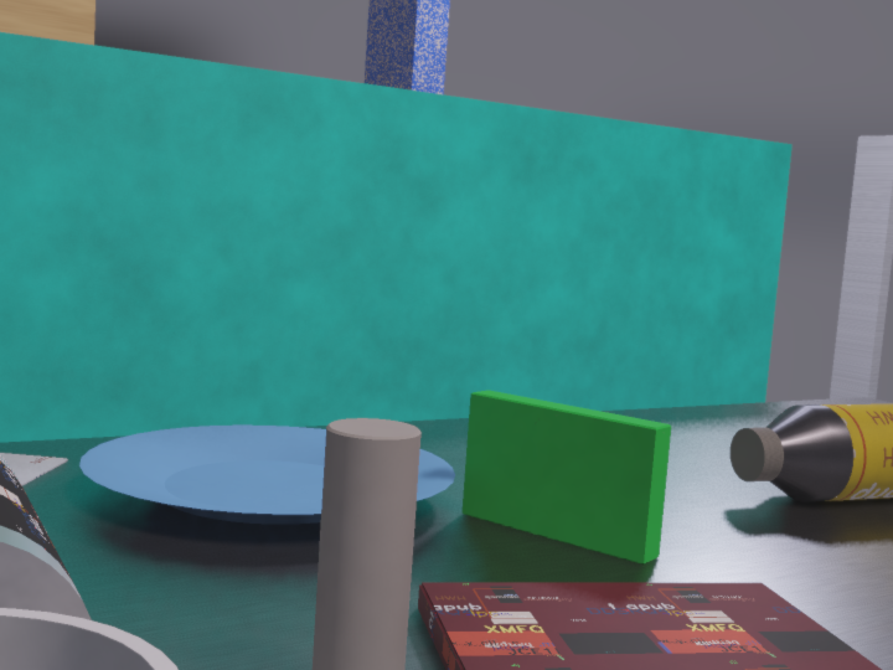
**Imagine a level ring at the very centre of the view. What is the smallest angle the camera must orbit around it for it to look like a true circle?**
approximately 84°

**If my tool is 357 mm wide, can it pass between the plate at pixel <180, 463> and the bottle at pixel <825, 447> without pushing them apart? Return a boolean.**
false

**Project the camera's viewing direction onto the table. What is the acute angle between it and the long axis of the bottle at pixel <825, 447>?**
approximately 66°

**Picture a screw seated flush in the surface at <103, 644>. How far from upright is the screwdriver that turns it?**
approximately 90°

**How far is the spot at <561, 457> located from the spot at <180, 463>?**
approximately 211 mm

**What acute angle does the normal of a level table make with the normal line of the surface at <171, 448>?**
approximately 15°

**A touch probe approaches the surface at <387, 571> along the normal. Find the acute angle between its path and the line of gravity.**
approximately 90°

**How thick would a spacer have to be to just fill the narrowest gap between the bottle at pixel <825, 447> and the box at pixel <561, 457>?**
approximately 124 mm

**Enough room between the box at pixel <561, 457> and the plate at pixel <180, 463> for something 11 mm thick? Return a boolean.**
false

